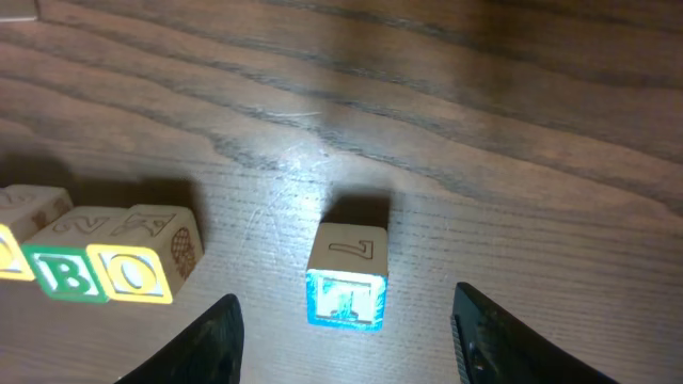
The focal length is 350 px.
Seen from the camera, is the motion left or right when the hand shifts sideways from where the cube at 145,254 is to where the block at 347,273 is?
a) right
b) left
a) right
Suppose the cube at 145,254 leans over sideways onto the block at 347,273. Which side of the cube at 145,254 should be propped, right or left, camera's view?
a) right
b) left
a) right
